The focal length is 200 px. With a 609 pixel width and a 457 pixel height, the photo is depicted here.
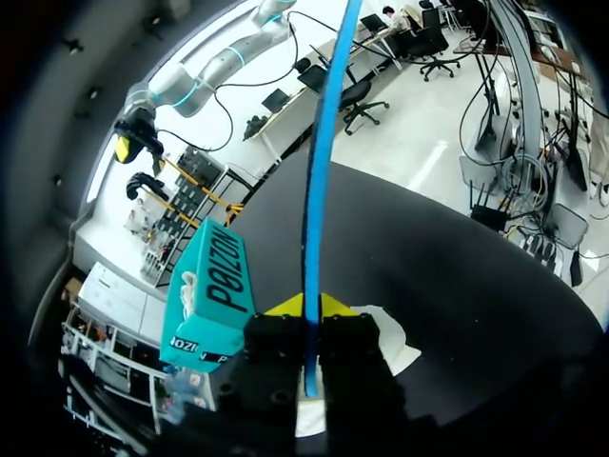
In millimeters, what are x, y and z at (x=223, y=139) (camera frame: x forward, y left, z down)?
(2586, 1259, -1253)

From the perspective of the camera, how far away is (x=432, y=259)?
0.784ft

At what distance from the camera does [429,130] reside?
4.452ft

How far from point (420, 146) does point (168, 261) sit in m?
3.809

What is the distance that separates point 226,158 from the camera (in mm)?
2734

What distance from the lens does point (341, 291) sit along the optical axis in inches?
12.44

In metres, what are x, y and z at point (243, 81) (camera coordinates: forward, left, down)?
(2.279, 0.957, -2.095)

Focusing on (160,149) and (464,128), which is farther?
(464,128)

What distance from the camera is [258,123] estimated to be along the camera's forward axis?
2.382 metres

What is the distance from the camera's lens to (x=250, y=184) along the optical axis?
3.090 m

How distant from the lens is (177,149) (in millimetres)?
2354

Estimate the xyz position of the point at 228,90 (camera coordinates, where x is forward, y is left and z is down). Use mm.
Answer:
(2279, 1158, -1942)

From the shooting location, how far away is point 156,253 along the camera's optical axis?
8.964 ft

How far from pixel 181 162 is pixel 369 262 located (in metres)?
2.750

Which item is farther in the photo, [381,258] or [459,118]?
[459,118]

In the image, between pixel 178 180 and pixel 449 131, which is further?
pixel 178 180

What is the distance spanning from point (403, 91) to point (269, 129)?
2044 mm

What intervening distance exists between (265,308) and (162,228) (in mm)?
2835

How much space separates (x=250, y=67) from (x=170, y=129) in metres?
1.497

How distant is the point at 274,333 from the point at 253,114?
3120 millimetres

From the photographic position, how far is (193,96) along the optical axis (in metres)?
0.403

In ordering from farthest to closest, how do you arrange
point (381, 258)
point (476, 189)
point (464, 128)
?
1. point (464, 128)
2. point (476, 189)
3. point (381, 258)

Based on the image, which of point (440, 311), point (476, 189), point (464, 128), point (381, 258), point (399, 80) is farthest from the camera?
point (399, 80)
